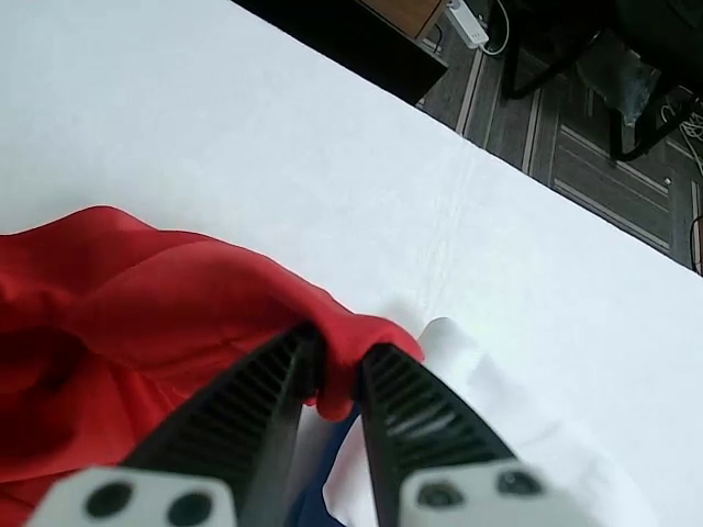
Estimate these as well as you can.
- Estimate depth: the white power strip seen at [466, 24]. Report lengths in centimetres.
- about 155.9 centimetres
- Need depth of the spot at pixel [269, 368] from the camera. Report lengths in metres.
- about 0.113 metres
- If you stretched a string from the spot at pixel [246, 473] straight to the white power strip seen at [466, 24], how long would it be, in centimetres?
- about 170.7 centimetres
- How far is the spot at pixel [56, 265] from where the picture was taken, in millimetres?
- about 202 millimetres
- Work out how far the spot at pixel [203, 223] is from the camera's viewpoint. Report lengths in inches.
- about 10.7 inches
